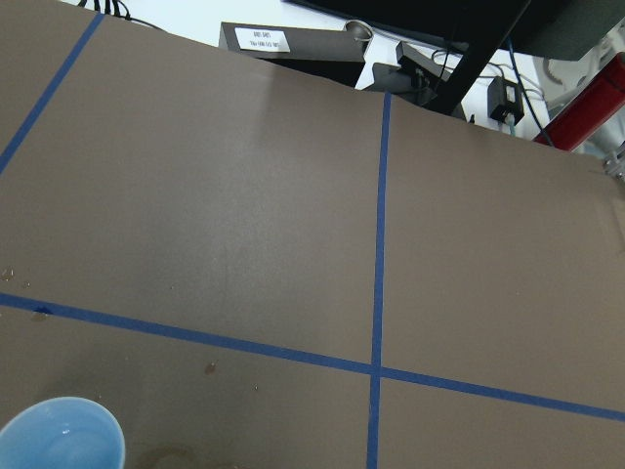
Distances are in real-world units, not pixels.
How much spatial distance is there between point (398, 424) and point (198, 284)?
0.738 feet

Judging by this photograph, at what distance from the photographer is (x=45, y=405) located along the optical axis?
0.31 metres

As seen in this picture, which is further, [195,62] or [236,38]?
[236,38]

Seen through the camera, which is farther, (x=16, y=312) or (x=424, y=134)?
(x=424, y=134)

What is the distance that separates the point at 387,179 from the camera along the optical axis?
0.54m

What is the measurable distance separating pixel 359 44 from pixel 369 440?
0.54 metres

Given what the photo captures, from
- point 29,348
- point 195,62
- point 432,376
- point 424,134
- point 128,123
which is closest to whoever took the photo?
point 29,348

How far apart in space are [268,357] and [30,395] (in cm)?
18.9

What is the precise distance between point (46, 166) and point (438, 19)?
543 millimetres

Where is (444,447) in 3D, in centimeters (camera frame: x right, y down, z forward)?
(12.1, 19.6, 41.2)

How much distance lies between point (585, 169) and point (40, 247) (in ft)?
2.25

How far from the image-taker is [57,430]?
334mm

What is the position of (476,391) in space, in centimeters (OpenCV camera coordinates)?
(16.1, 15.7, 44.5)

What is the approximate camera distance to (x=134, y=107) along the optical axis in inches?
19.66

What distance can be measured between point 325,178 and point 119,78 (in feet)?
0.86

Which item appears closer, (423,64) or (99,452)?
(99,452)

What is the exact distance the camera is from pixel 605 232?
1.948 feet

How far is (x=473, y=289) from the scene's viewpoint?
0.50 metres

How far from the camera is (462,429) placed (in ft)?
1.39

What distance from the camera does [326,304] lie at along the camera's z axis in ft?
1.47

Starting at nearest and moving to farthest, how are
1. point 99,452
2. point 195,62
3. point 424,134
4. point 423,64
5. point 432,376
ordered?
point 99,452
point 432,376
point 195,62
point 424,134
point 423,64

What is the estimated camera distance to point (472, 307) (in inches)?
19.24

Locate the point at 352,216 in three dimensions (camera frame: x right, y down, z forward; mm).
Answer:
(44, -18, 505)
